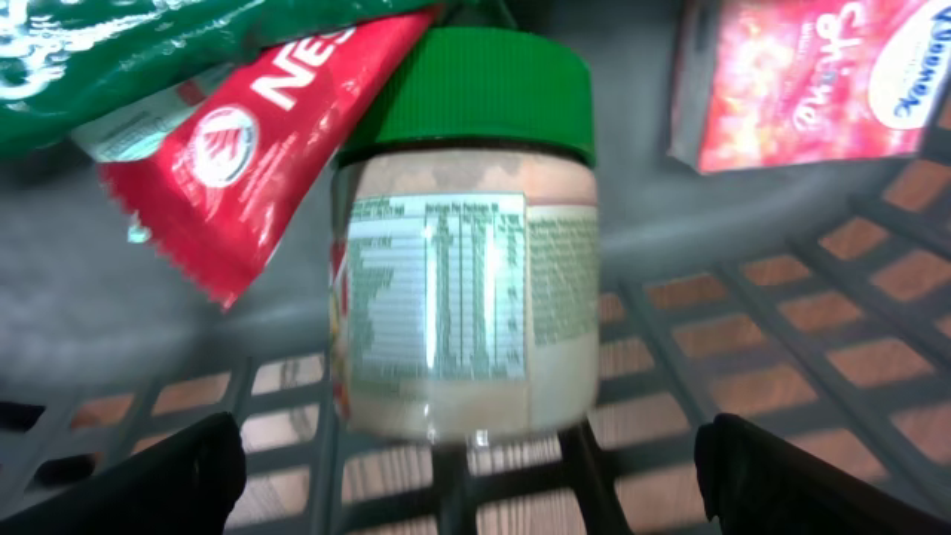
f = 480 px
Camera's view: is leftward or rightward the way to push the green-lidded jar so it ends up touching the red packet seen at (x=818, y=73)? rightward
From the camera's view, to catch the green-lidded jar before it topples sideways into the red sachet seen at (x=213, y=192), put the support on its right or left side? left
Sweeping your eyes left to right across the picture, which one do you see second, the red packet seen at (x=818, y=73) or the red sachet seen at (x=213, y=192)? the red packet
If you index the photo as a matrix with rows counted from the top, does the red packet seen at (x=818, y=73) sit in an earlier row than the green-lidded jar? yes
